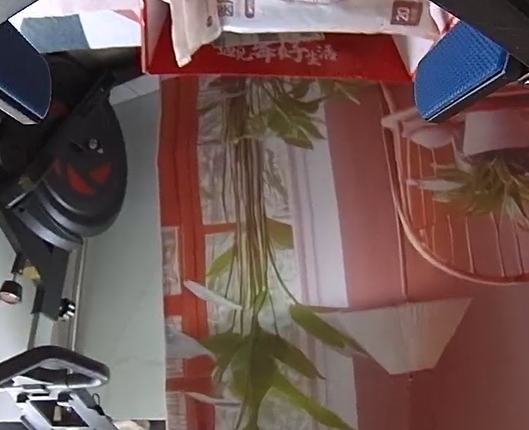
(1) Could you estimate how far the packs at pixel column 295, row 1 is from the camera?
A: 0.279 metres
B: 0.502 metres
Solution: B
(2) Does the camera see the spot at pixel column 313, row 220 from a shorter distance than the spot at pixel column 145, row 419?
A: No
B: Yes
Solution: B
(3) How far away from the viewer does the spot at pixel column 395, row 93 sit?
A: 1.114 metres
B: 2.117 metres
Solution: A
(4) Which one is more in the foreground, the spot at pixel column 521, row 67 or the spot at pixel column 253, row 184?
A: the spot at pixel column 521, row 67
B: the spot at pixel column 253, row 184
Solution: A
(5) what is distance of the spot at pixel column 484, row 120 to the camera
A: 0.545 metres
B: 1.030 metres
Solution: B
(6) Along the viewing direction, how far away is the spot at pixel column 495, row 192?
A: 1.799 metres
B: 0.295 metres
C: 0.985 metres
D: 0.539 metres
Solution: C
